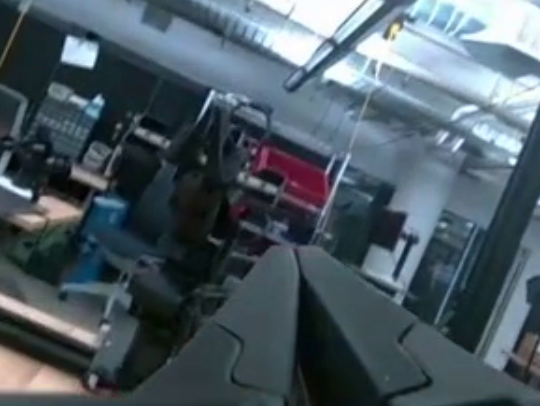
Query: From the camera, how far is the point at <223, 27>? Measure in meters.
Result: Around 5.102 m.
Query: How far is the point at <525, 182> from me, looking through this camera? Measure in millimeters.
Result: 786 mm from the camera.
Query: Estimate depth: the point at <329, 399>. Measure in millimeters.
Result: Looks like 86 mm.
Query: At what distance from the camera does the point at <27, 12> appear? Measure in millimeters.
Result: 5066 mm.
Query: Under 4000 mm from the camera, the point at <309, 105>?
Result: no
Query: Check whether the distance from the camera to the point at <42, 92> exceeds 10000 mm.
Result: no
